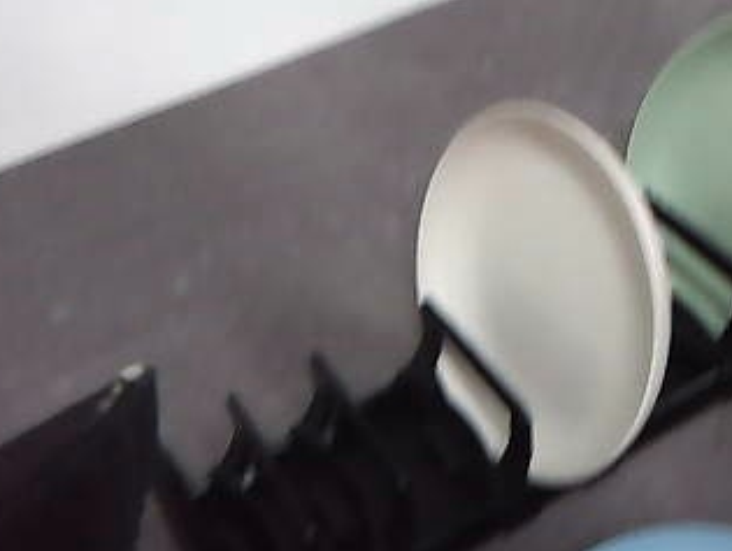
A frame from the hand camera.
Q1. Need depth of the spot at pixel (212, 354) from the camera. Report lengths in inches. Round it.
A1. It's about 28in away.

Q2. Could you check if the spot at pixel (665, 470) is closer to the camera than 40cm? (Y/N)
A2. N.

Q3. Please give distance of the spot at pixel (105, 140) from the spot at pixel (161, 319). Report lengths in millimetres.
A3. That's roughly 230mm.

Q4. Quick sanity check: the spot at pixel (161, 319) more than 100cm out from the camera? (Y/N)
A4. N.

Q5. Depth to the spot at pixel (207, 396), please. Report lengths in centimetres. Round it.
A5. I'd estimate 67cm.

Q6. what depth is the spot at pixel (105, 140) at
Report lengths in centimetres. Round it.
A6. It's about 89cm away.

